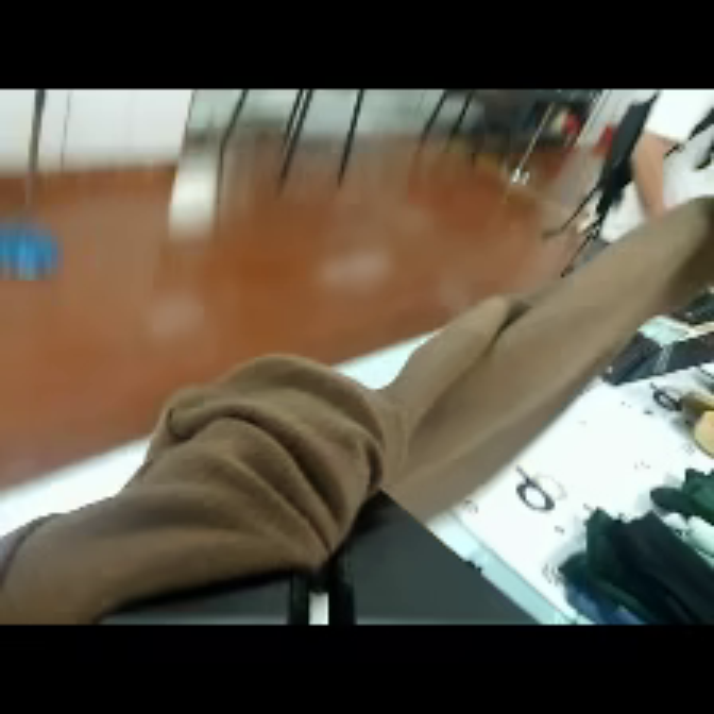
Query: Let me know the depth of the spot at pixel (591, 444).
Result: As far as I can tell, the spot at pixel (591, 444) is 1.40 m from the camera.
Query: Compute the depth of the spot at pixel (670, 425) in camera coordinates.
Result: The range from the camera to the spot at pixel (670, 425) is 1.55 m.
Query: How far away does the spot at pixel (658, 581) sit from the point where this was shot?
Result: The camera sees the spot at pixel (658, 581) at a depth of 1.08 m.
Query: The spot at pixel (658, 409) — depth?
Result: The spot at pixel (658, 409) appears at a camera distance of 1.59 m.
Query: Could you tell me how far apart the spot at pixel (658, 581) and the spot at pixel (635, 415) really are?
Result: The Euclidean distance from the spot at pixel (658, 581) to the spot at pixel (635, 415) measures 0.52 m.
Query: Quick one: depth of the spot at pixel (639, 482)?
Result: In camera coordinates, the spot at pixel (639, 482) has a depth of 1.35 m.
